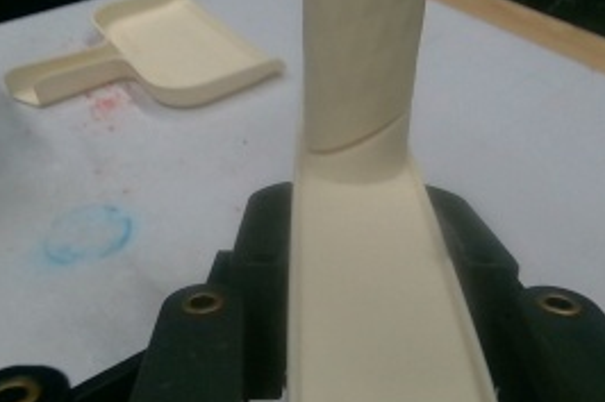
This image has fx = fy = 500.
Query: If I tell a helper to swap the handle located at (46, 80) with the cream plastic dustpan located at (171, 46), in which direction would they carry the cream plastic dustpan across the image, right or left?
[A] right
[B] left
Result: B
Query: The cream plastic dustpan lands on which side, right or left, if the image is flipped top-to-bottom?
[A] left
[B] right
Result: A
